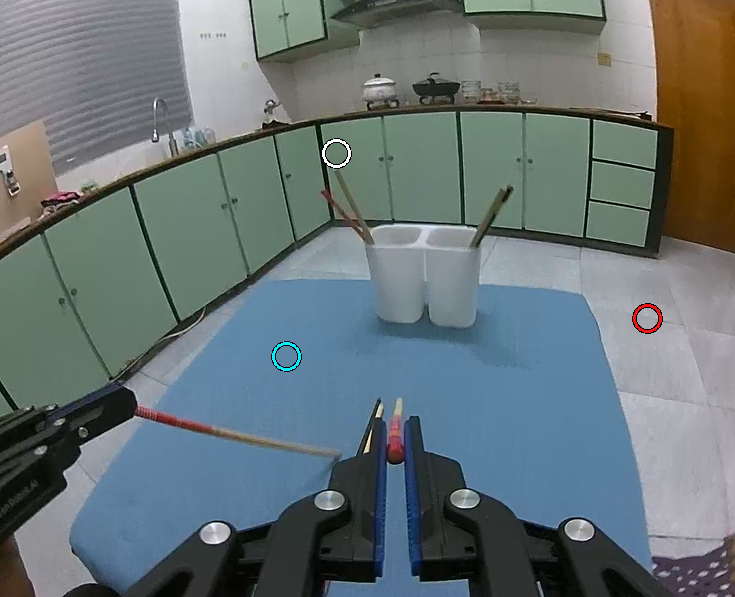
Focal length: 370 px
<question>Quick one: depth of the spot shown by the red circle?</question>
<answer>1.2 meters.</answer>
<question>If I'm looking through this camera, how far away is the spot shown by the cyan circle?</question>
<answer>0.5 meters.</answer>
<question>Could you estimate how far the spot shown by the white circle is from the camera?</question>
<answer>2.3 meters.</answer>
